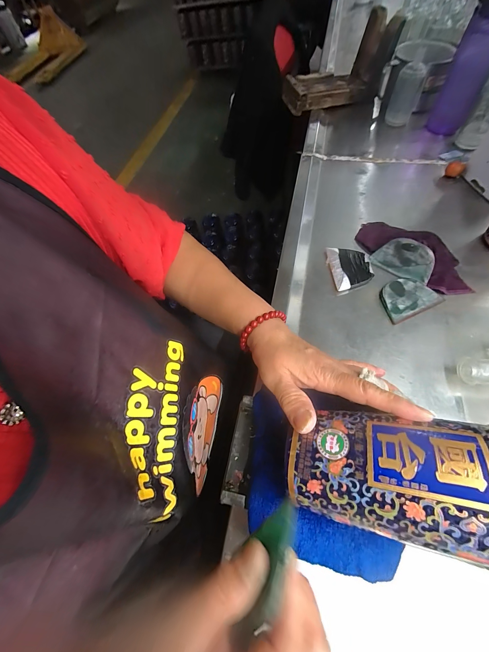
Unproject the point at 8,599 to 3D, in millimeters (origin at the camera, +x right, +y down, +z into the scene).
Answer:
(-127, 147, 143)

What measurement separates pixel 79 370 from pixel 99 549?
122 mm

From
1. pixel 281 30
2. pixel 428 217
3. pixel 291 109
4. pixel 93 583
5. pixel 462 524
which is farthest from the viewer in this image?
pixel 281 30

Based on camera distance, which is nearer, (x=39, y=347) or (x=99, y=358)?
(x=39, y=347)

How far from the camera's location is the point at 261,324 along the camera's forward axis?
27.5 centimetres

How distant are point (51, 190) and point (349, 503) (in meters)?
0.304

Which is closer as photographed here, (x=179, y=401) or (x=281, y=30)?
(x=179, y=401)

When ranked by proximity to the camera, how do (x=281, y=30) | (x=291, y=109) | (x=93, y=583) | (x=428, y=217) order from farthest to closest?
(x=281, y=30), (x=291, y=109), (x=428, y=217), (x=93, y=583)

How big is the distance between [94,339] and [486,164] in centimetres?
66.9

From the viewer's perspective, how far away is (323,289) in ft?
1.316

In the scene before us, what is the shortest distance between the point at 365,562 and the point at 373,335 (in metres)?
0.240

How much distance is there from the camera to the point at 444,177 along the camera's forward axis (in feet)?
1.695

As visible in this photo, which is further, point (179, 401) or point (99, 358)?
point (179, 401)

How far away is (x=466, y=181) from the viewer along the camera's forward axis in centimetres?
50.2

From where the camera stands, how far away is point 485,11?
456 millimetres

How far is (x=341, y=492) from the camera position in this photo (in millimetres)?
182

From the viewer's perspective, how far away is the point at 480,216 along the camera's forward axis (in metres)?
0.457

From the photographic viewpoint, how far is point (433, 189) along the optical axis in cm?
52.2

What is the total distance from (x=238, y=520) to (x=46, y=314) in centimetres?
22.9

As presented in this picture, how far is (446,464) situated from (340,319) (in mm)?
230

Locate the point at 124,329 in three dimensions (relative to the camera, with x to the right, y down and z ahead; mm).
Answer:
(-93, 3, 206)

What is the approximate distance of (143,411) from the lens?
8.21 inches

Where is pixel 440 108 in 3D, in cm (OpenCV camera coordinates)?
(45.4, -50.3, 61.6)
